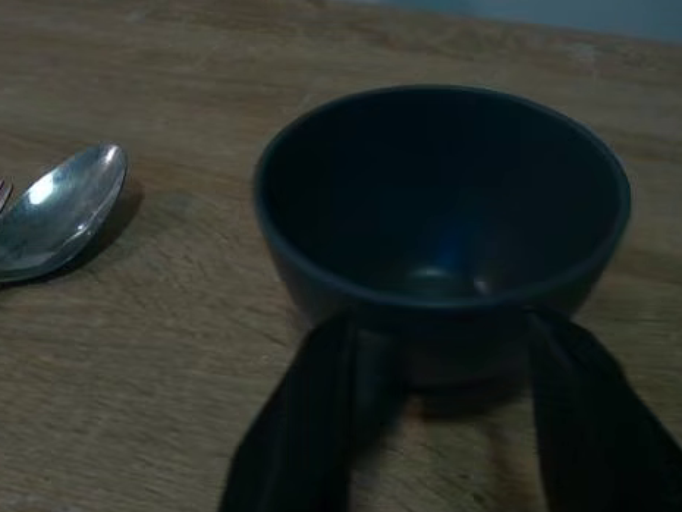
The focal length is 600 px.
Depth to point [358, 72], please. Give it in cm. Return JSON.

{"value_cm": 31.1}

Depth to point [605, 360], please. Give it in cm. Return JSON.

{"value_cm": 8.4}

Depth to point [134, 499], please. Give it in cm. Return JSON.

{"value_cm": 14.5}

Depth to point [141, 417], please. Give it in cm. Return JSON.

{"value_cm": 16.2}

Depth to point [188, 415], please. Give it in cm. Return JSON.

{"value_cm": 16.1}

